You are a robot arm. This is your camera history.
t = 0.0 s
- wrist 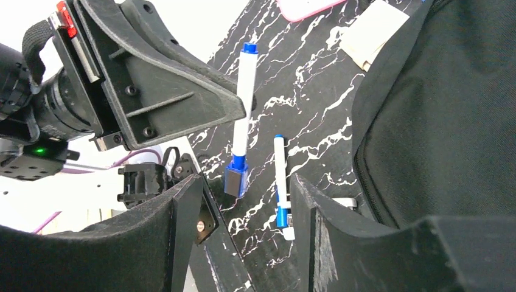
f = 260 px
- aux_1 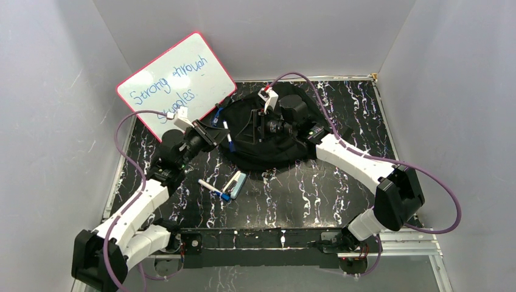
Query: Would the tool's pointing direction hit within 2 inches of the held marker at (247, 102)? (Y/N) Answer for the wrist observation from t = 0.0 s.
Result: Y
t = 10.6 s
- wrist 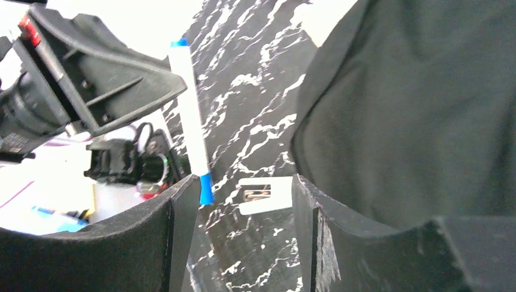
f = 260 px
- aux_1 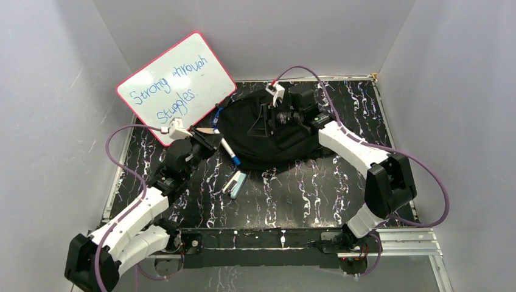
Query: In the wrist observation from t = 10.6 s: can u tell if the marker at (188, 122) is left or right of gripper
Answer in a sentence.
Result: With respect to the fingers, the marker at (188, 122) is located on the left.
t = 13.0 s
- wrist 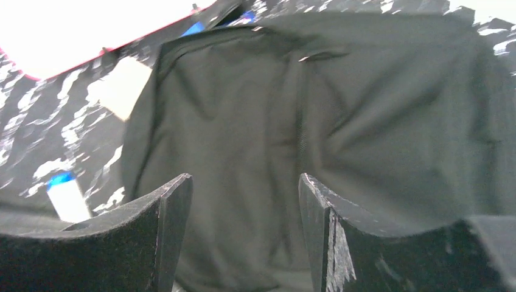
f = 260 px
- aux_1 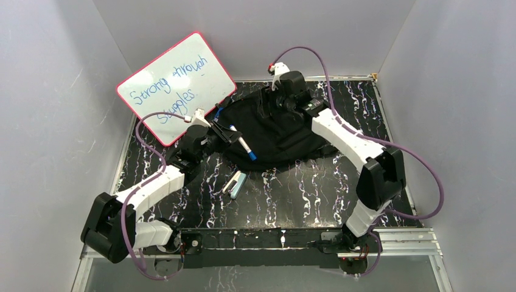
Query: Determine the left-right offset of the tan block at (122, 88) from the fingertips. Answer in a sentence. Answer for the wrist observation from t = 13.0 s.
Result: The lateral move that lines the hand up with the tan block at (122, 88) is 7.7 inches left.
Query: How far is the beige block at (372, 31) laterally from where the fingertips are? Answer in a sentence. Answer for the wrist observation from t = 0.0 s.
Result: The left-right offset of the beige block at (372, 31) with respect to the end effector is 6.6 inches right.
